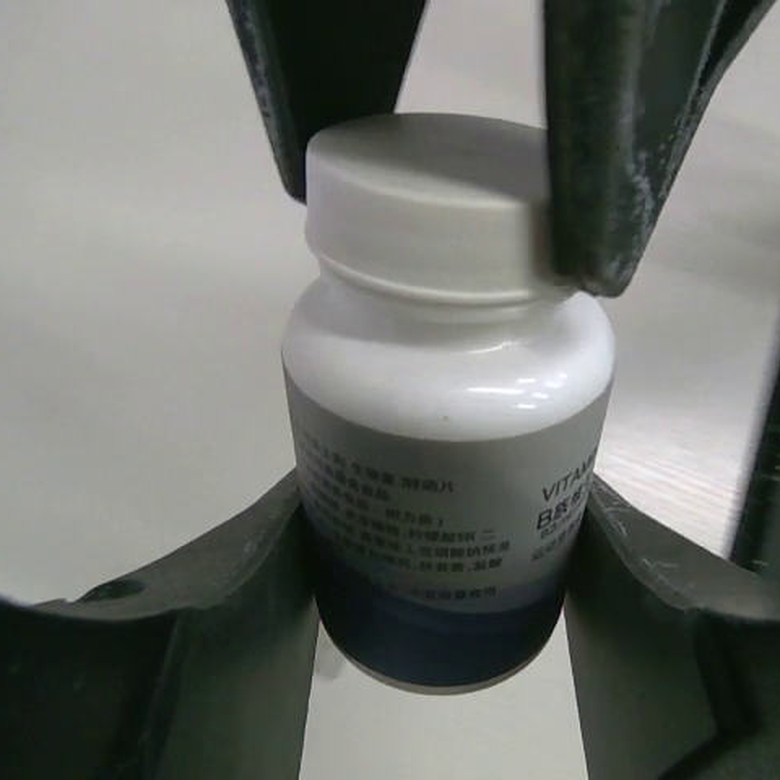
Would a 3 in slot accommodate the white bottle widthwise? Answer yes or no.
yes
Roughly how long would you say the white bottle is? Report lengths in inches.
about 3.9 in
